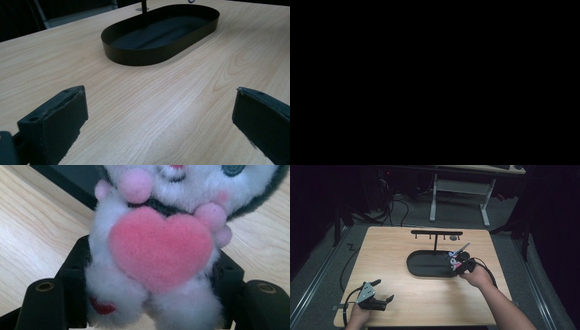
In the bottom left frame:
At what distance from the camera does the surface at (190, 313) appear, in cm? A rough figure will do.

7 centimeters or so.

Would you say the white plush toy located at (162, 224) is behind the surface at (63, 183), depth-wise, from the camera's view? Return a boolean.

False

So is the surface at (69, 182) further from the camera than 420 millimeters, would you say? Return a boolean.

False

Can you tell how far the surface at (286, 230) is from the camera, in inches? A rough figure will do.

8 inches from the camera.

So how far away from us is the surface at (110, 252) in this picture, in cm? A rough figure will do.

That's 7 centimeters.

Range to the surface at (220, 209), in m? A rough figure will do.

Estimated at 0.07 meters.

